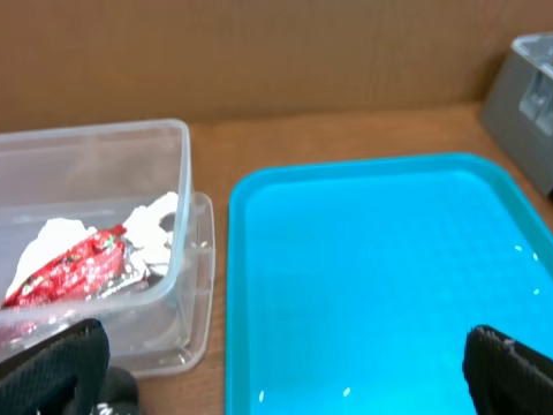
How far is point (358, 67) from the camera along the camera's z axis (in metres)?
0.48

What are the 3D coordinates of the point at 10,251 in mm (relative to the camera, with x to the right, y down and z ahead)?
(-265, 44, 379)

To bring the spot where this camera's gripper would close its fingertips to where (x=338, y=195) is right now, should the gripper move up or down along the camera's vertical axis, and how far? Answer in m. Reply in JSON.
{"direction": "up", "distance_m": 0.047}

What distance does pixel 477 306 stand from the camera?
1.017 ft

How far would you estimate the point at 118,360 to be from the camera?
295 mm

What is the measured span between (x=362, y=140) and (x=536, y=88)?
19.8 cm

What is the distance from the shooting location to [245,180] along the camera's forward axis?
1.353ft

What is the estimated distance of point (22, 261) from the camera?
12.40 inches

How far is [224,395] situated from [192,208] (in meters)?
0.18

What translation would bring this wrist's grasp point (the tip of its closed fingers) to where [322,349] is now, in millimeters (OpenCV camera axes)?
(34, 78, 197)

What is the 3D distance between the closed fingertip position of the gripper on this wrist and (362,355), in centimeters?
21.8

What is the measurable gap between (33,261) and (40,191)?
0.10m

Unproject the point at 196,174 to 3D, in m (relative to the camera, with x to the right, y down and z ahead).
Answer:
(-0.095, -0.039, 0.452)

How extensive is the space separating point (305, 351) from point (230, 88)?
34.4cm

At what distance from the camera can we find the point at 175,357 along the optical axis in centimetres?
29.2

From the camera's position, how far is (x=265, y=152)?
473mm

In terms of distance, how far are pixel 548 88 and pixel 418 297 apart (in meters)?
0.27

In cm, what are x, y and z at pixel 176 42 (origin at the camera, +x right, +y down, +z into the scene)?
(-11.7, -19.5, 44.4)

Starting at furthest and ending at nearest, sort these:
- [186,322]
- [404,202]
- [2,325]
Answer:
[404,202]
[186,322]
[2,325]

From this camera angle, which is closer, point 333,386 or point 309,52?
point 333,386

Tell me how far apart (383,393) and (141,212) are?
10.69 inches

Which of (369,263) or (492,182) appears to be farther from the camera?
(492,182)

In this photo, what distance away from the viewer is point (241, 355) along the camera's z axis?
28.9 centimetres

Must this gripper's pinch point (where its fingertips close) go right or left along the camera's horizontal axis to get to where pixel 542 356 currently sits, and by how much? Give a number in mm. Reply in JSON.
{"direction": "right", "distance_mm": 51}

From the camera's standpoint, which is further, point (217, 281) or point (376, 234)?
point (376, 234)

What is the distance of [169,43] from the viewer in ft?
1.46

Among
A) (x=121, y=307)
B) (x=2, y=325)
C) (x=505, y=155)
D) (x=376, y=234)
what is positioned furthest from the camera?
(x=505, y=155)
